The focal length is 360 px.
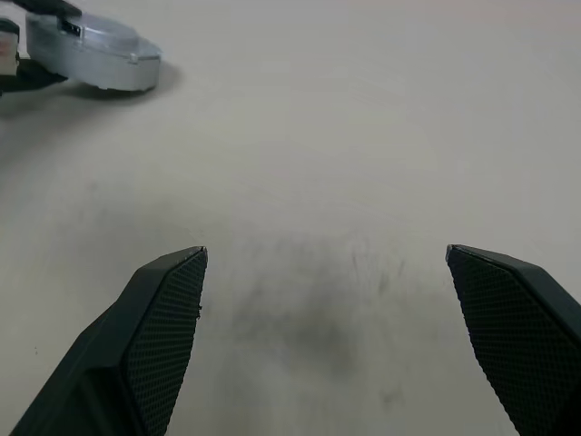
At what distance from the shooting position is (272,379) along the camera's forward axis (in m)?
0.133

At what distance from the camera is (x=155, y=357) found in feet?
0.223

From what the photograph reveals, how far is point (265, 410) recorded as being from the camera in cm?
12.4

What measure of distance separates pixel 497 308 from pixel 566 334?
1.7 centimetres

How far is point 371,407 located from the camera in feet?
0.407

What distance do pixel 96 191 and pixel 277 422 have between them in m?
0.171

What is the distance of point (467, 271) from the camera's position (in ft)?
0.302

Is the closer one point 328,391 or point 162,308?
point 162,308

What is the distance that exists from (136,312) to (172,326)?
0.50 inches

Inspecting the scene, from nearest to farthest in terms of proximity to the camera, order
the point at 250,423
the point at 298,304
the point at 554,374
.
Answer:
the point at 554,374
the point at 250,423
the point at 298,304

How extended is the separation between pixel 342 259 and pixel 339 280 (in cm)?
1.3

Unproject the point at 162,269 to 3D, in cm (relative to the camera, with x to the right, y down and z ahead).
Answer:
(-2.7, 1.1, 7.9)

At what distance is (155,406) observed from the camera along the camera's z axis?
2.62 inches

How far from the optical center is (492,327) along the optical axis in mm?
81

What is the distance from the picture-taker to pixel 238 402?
4.92 inches

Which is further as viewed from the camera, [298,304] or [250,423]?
[298,304]

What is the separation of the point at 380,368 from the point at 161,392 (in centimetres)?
9.1

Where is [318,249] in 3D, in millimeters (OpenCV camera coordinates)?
(16, 15, 179)

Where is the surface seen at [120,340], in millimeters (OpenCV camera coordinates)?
(-28, 21, 61)

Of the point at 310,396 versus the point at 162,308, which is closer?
the point at 162,308

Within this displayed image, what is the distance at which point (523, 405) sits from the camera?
7.0cm

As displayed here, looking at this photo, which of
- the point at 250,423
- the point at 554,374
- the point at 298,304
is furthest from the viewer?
the point at 298,304

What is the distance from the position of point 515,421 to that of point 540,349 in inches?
0.69
